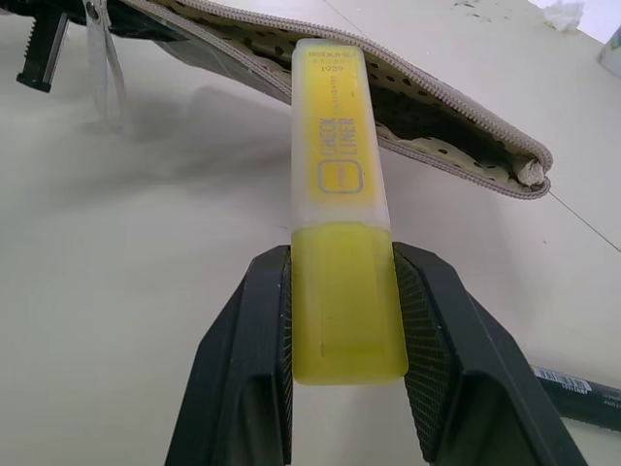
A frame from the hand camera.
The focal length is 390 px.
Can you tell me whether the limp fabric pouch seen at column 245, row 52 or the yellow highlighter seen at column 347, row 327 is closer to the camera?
It looks like the yellow highlighter is nearer.
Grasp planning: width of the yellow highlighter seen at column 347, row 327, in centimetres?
Close to 2.4 cm.
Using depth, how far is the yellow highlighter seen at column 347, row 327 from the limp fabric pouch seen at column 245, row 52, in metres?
Around 0.124 m, point to point.
